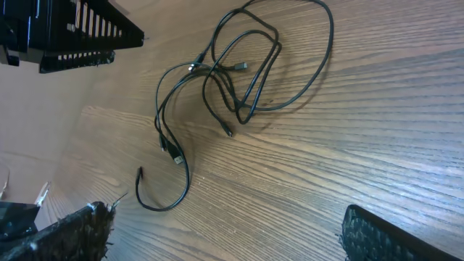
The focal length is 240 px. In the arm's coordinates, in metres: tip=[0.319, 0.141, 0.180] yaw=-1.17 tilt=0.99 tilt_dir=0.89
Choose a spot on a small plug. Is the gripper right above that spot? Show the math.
Small plug: at (172, 151)
Spot straight below the gripper: (340, 225)
Gap right in the picture: about -0.265 m
Gap up in the picture: about 0.126 m
Picture right, in the arm's axes = (cos(yaw), sin(yaw)) = (cos(-1.17), sin(-1.17)) = (0.390, -0.921)
Picture up, in the arm's axes = (-sin(yaw), cos(yaw)) = (0.921, 0.390)
Move = gap right * picture right + gap up * picture up = -0.265 * (0.390, -0.921) + 0.126 * (0.921, 0.390) = (0.013, 0.293) m
New position = tip + move = (0.319, 0.141) + (0.013, 0.293) = (0.332, 0.434) m
Distance to move = sqrt(0.013^2 + 0.293^2) = 0.293 m
Lined up (within 0.02 m)? 0.293 >= 0.02, so no
